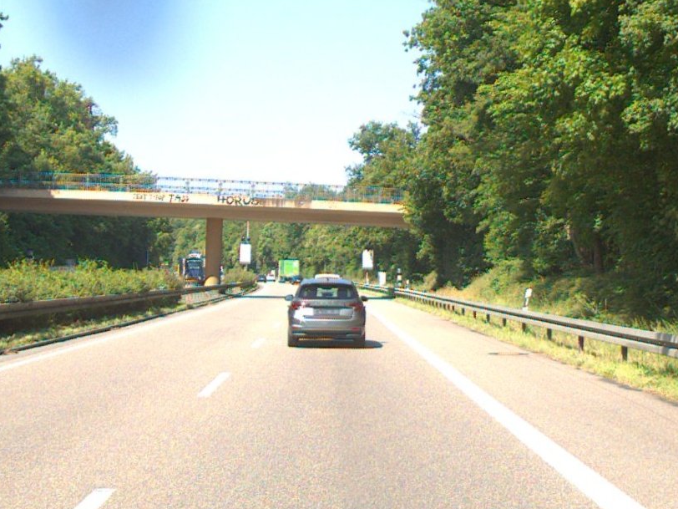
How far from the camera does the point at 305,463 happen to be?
1125cm

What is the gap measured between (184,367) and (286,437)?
10.1 meters

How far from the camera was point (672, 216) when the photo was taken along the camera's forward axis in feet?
102

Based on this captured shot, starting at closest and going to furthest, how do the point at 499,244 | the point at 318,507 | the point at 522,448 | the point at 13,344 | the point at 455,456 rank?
the point at 318,507
the point at 455,456
the point at 522,448
the point at 13,344
the point at 499,244

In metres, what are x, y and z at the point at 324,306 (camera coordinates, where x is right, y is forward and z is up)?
(-0.30, 27.96, -1.02)

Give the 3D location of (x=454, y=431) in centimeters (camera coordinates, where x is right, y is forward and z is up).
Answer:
(119, 1383, -173)

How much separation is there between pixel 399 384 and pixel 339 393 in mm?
1915

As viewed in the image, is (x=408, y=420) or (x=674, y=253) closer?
(x=408, y=420)

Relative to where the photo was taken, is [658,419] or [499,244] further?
[499,244]

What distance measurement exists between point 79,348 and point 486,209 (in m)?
47.9

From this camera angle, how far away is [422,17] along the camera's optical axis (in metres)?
48.5

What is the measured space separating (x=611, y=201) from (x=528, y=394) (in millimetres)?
25502

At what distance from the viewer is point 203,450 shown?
12.0 metres

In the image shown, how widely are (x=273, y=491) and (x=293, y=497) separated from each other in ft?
1.30

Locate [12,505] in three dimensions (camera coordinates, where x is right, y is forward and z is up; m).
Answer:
(-2.17, 8.96, -1.59)

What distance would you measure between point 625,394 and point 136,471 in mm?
9331

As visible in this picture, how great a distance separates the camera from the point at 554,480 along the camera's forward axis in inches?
414

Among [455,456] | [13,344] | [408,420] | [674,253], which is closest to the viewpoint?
[455,456]

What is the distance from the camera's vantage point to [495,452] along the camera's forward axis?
1207 cm

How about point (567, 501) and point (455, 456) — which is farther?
point (455, 456)

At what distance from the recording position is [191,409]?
1570cm

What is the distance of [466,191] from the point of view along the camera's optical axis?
7380 centimetres

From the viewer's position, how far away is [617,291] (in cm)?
3604
